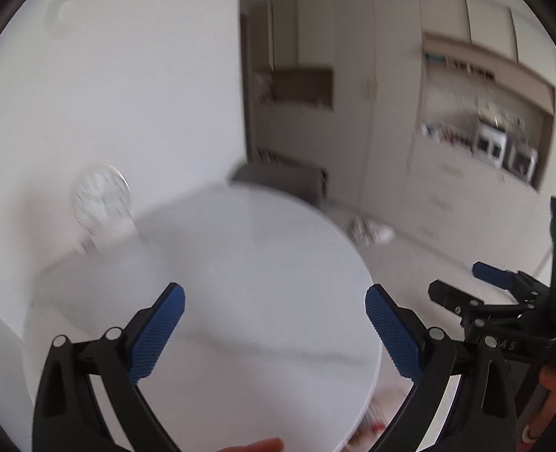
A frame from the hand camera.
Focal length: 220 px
<question>Which lies at a shorter distance from the camera: the spot at (296, 398) or the spot at (172, 82)?</question>
<answer>That's the spot at (296, 398).</answer>
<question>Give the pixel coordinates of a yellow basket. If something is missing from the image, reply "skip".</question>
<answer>skip</answer>
